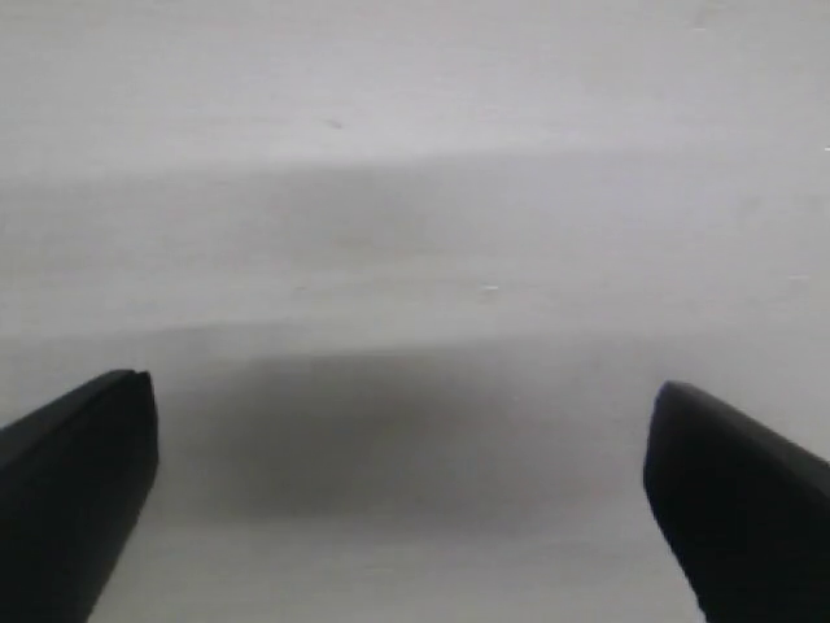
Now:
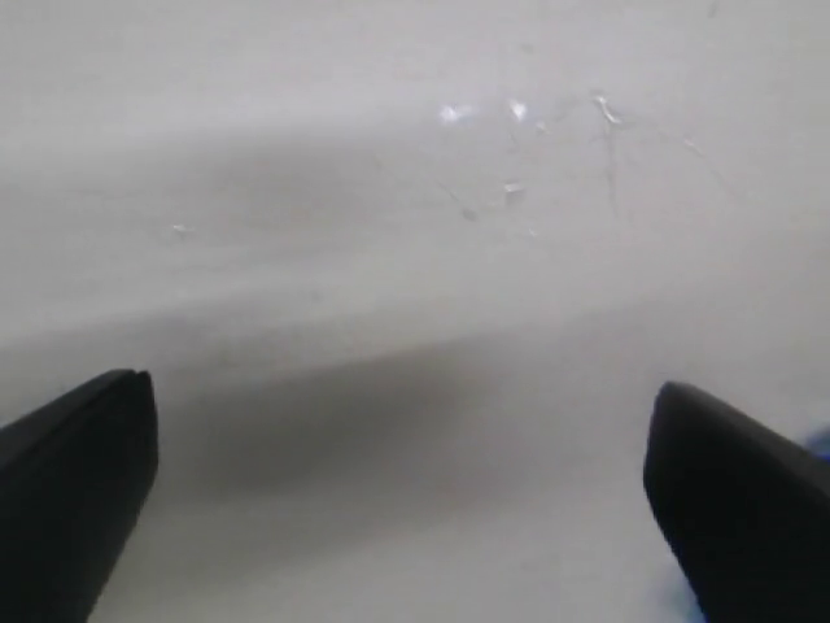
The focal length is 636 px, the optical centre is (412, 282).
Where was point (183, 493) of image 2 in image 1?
[445, 523]
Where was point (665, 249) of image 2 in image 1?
out of view
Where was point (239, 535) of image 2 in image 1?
[489, 571]
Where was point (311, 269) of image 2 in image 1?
[593, 328]
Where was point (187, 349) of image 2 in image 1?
[469, 388]
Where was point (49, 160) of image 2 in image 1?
[383, 204]
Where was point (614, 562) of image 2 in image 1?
out of view
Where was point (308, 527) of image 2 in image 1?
[552, 575]
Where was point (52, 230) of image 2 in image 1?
[374, 266]
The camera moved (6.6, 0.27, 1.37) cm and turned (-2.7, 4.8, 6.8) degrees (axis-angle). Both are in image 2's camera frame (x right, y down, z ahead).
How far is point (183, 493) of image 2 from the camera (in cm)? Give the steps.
Same point in image 1: (445, 523)
Lens distortion: small
Corrected for the turn = (445, 523) rotated by (2.7, -4.8, -6.8) degrees = (418, 486)
Disparity in x = 418 − 183 = 235 px
Pixels from centre = 418 − 412 = 6 px
Depth = (focal length × move right − pixels from centre × move ahead) / disparity = (636 × 6.6 − 6 × 1.37) / 235 = (4197.6 − 8.22) / 235 = 4189.38 / 235 = 17.8 cm
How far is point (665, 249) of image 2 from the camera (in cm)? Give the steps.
Same point in image 1: out of view, so can't triangulate
Depth ≈ 19.7 cm
